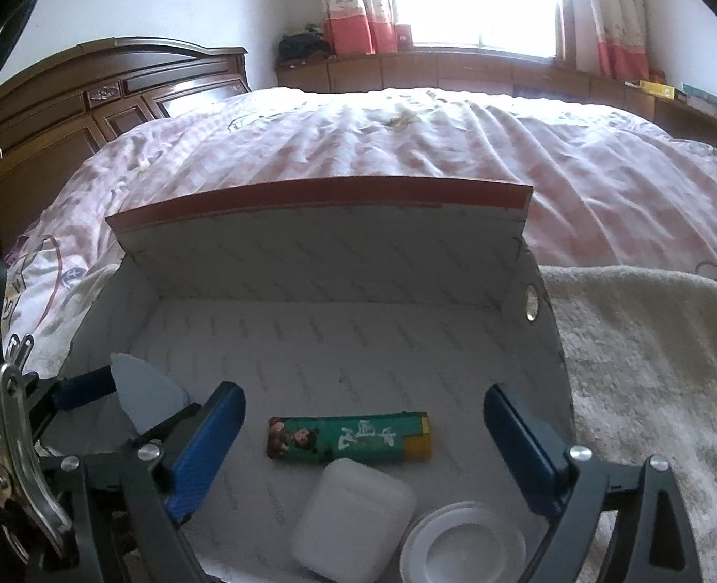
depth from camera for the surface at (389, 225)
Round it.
15 centimeters.

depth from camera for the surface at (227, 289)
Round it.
22 centimeters.

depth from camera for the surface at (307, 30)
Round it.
186 centimeters.

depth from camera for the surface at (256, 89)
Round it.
169 centimeters.

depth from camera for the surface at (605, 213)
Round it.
22 centimeters.

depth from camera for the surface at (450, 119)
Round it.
37 centimeters.

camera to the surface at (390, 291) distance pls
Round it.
19 centimeters.

